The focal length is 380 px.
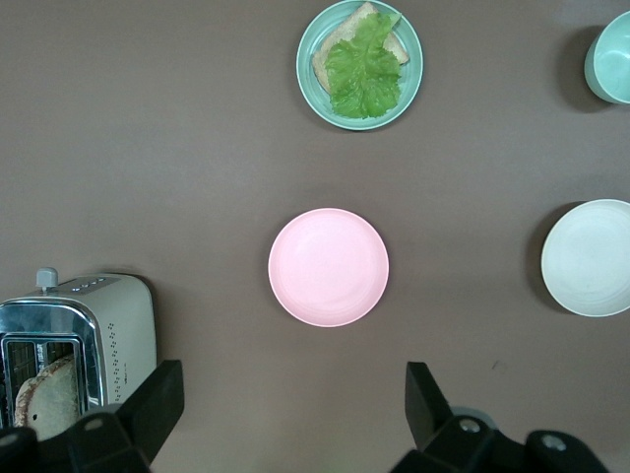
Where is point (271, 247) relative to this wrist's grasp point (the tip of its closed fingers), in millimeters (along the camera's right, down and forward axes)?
(-70, -50, 494)

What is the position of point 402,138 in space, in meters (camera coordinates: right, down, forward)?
(0.139, -0.170, 0.633)

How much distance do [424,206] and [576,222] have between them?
0.823 ft

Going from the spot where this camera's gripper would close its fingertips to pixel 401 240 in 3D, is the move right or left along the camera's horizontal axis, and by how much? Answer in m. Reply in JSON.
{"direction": "right", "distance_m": 0.152}

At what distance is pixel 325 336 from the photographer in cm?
67.6

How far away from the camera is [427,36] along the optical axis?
61.3 cm

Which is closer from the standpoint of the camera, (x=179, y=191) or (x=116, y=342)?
(x=116, y=342)

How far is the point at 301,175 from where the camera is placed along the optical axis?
25.27 inches

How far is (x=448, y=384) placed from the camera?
684 mm

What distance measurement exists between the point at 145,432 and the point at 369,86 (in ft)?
1.911

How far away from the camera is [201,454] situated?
27.73 inches

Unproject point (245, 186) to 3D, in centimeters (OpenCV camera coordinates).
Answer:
(-12.2, -9.1, 64.5)

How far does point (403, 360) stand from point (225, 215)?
40.2cm

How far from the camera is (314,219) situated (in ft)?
2.105

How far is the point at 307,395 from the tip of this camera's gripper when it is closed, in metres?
0.568

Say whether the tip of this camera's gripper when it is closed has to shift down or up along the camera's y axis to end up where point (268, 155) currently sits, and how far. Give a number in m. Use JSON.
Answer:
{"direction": "up", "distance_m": 0.205}

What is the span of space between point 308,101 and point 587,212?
490 millimetres

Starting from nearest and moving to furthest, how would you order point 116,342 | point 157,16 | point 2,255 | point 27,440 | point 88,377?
point 27,440 < point 88,377 < point 116,342 < point 157,16 < point 2,255

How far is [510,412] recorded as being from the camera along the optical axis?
689 mm

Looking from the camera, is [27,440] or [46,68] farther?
[46,68]

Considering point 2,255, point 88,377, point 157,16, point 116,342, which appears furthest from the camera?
point 2,255

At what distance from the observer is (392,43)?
0.589 metres

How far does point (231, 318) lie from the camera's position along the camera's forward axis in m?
0.673

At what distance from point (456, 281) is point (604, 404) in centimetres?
36.1

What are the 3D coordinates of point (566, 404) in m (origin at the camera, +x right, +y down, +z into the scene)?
(0.451, 0.297, 0.687)

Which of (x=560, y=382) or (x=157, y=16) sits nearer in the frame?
(x=157, y=16)

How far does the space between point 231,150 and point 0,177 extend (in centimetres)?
40.0
